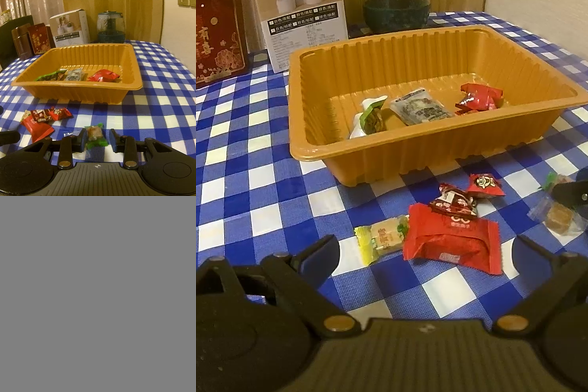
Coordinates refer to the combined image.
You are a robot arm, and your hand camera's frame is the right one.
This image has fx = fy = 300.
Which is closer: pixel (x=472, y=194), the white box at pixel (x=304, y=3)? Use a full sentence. Weighing pixel (x=472, y=194) against the white box at pixel (x=304, y=3) for camera distance, the nearer is pixel (x=472, y=194).
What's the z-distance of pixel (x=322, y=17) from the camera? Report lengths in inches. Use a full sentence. Pixel (x=322, y=17) is at a depth of 15.0 in.
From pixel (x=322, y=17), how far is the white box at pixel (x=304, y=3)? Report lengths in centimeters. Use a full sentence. Measured point to point, pixel (x=322, y=17) and the white box at pixel (x=304, y=3) are 3.9 cm apart.
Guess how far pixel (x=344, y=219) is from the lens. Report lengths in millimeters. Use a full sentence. Pixel (x=344, y=219) is at a depth of 232 mm.
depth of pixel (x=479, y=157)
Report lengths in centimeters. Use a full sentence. The depth of pixel (x=479, y=157) is 26.8 cm.
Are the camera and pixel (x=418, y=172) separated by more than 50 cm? No.
